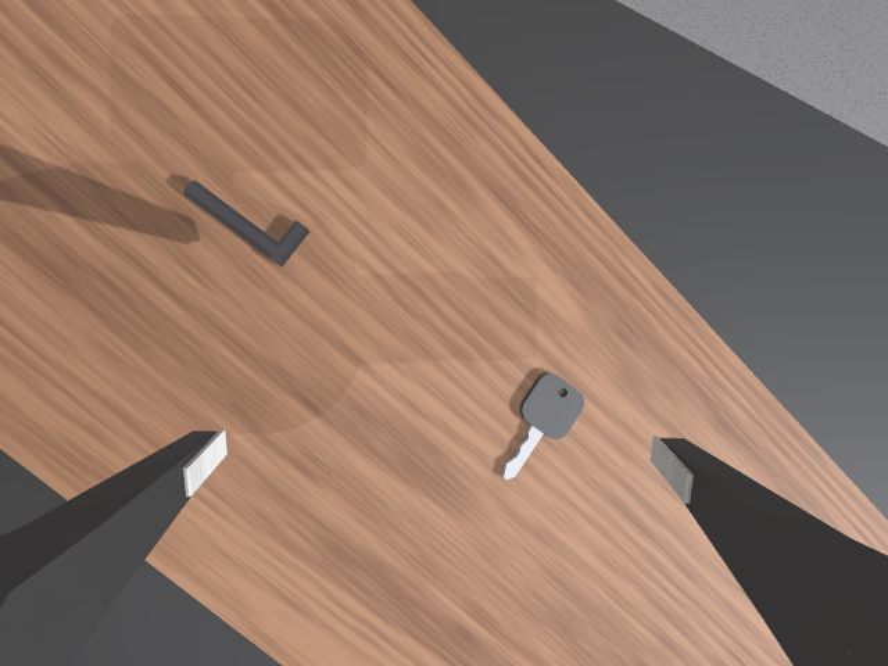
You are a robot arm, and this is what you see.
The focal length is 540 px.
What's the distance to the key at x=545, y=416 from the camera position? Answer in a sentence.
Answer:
The distance from the camera to the key at x=545, y=416 is 228 mm.
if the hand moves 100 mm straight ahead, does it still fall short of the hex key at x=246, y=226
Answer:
no
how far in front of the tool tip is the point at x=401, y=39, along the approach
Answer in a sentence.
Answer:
The fingertips would draw level with the point at x=401, y=39 after a forward move of 112 mm.
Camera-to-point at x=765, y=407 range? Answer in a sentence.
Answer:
Measured from the camera, the point at x=765, y=407 is 255 mm away.
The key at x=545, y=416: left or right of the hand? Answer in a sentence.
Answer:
Relative to my fingers, the key at x=545, y=416 is on my right.
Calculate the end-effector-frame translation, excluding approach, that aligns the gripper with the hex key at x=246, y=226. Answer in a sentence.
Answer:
The alignment correction needed for the hex key at x=246, y=226 in the gripper frame is 71 mm to the left and 50 mm up.
